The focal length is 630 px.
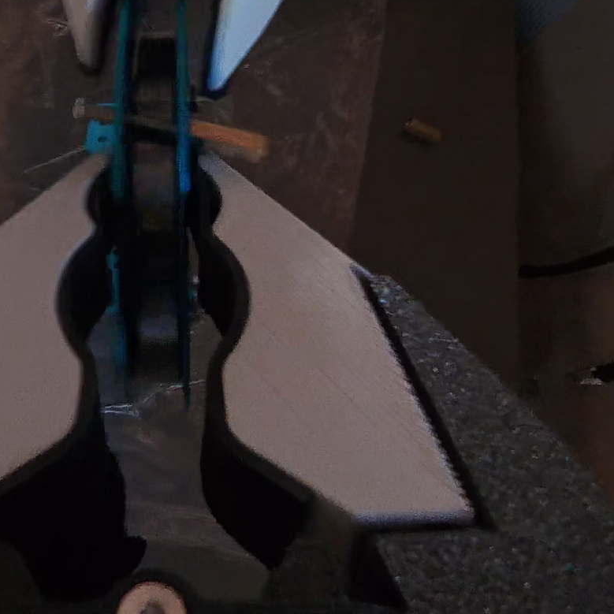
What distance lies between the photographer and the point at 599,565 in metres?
0.072

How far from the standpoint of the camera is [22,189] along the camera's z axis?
20.7 cm

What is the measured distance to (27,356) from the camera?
76 millimetres

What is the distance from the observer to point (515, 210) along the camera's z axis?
30.8 cm

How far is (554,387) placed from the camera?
13.02 inches

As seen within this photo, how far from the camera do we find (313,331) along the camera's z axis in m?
0.089

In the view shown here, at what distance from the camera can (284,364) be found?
0.083m
